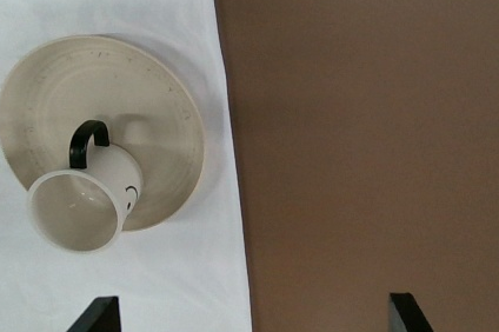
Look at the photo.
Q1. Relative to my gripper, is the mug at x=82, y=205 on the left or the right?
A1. left

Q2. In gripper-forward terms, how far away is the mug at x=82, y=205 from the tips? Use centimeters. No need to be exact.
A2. 37cm

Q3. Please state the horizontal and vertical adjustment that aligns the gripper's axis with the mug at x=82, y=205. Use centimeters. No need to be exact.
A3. 22cm left / 6cm down

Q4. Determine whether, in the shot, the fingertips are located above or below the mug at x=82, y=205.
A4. below

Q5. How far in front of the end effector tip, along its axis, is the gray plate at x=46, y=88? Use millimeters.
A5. 336mm

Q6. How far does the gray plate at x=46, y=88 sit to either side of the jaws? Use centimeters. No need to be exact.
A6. 24cm left

